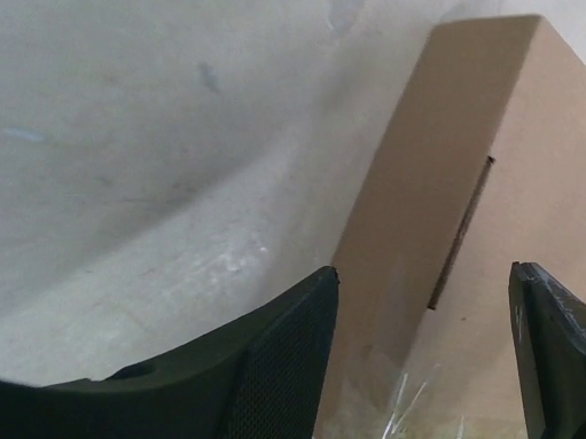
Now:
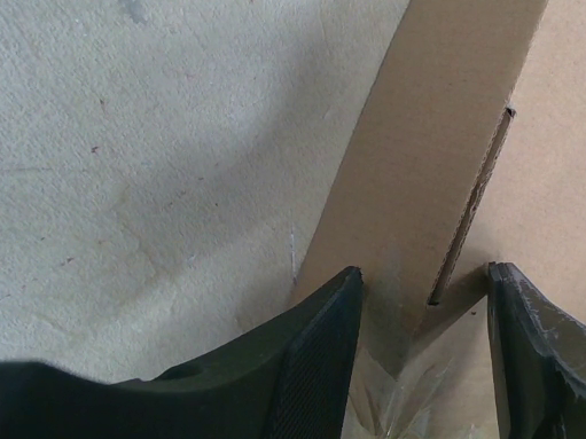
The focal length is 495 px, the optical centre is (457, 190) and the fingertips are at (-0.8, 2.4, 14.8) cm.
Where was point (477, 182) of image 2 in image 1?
[465, 214]
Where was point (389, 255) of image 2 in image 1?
[395, 271]
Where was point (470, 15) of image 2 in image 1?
[461, 85]
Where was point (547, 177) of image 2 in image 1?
[522, 211]
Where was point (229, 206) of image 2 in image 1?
[268, 232]
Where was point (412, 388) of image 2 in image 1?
[413, 378]
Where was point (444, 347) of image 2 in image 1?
[439, 346]
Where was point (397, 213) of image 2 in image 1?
[402, 239]
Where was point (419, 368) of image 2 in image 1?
[419, 361]
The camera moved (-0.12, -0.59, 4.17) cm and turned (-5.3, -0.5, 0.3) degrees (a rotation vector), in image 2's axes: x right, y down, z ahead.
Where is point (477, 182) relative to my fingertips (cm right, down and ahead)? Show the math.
In image 1: (465, 214)
Lens distortion: small
With the camera's turn undone = (465, 214) rotated by (5.3, 0.5, -0.3) degrees = (469, 168)
Disparity in y = 168 - 182 = -14 px
Pixels from centre = 168 - 190 = -22 px
Depth = (focal length * move down - pixels from centre * move ahead) / disparity = (495 * (-0.59) - (-22) * 4.17) / (-14) = (-292.05 - (-91.74)) / (-14) = -200.31 / (-14) = 14.3 cm
Right of the camera = (x - centre x) * depth / focal length = (477 - 457) * 14.3 / 495 = 0.6 cm
Down from the camera = (y - centre y) * depth / focal length = (182 - 190) * 14.3 / 495 = -0.2 cm
Offset = (right, down, depth) - fingertips = (0.6, -0.2, 14.3) - (-0.8, 2.4, 14.8) = (1.4, -2.6, -0.5) cm
If I closed now, would that point be between the fingertips? no
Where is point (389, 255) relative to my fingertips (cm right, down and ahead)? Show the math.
In image 1: (395, 271)
Lens distortion: small
With the camera's turn undone = (395, 271) rotated by (5.3, 0.5, -0.3) degrees = (400, 225)
Disparity in y = 225 - 255 = -30 px
Pixels from centre = 225 - 190 = 35 px
Depth = (focal length * move down - pixels from centre * move ahead) / disparity = (495 * (-0.59) - 35 * 4.17) / (-30) = (-292.05 - 145.95) / (-30) = -438 / (-30) = 14.6 cm
Right of the camera = (x - centre x) * depth / focal length = (389 - 457) * 14.6 / 495 = -2.0 cm
Down from the camera = (y - centre y) * depth / focal length = (255 - 190) * 14.6 / 495 = 1.9 cm
Offset = (right, down, depth) - fingertips = (-2.0, 1.9, 14.6) - (-0.8, 2.4, 14.8) = (-1.2, -0.5, -0.2) cm
If I closed now, would that point be between the fingertips? yes
